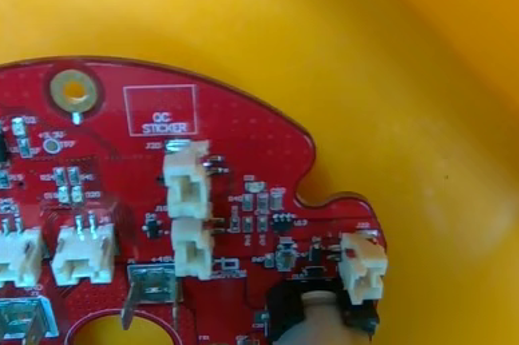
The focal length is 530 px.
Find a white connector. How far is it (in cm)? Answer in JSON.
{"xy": [361, 269], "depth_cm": 8.1}
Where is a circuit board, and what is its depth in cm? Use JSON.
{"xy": [47, 199], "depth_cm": 8.1}
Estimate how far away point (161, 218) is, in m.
0.083
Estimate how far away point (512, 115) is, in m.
0.085
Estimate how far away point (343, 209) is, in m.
0.084
